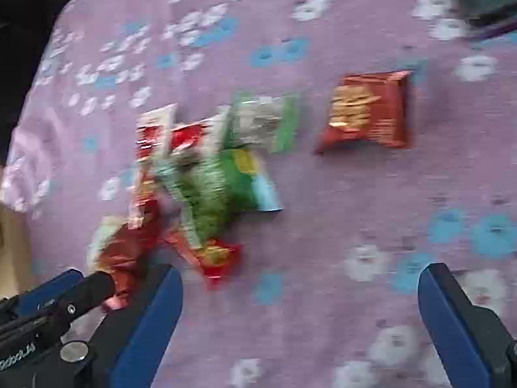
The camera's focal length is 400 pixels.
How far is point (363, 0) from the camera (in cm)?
26.4
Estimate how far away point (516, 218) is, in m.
0.16
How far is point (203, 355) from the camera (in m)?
0.21
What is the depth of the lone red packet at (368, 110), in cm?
20.5
